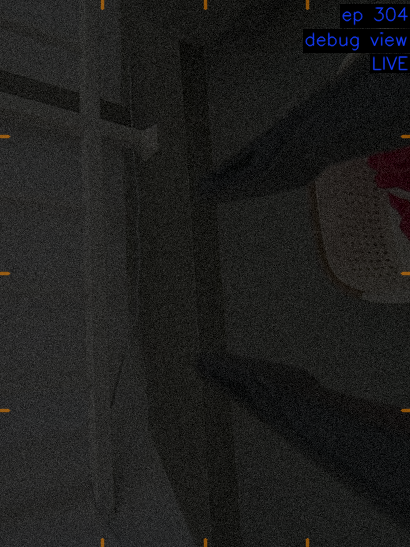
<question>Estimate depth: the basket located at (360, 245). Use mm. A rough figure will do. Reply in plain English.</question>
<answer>I'd say 518 millimeters.</answer>
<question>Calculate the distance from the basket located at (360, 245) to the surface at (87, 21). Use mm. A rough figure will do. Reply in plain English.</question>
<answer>The distance is about 853 millimeters.</answer>
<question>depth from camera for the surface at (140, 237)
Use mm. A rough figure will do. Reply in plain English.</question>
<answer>I'd estimate 1019 millimeters.</answer>
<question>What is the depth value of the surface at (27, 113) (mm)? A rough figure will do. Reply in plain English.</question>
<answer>About 796 millimeters.</answer>
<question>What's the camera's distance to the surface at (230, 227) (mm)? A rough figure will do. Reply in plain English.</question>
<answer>834 millimeters or so.</answer>
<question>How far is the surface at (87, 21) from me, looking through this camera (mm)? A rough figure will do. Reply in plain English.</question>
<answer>I'd say 914 millimeters.</answer>
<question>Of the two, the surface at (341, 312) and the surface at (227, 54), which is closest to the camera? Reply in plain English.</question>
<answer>The surface at (341, 312) is closer.</answer>
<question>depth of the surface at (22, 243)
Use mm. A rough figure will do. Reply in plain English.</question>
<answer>About 916 millimeters.</answer>
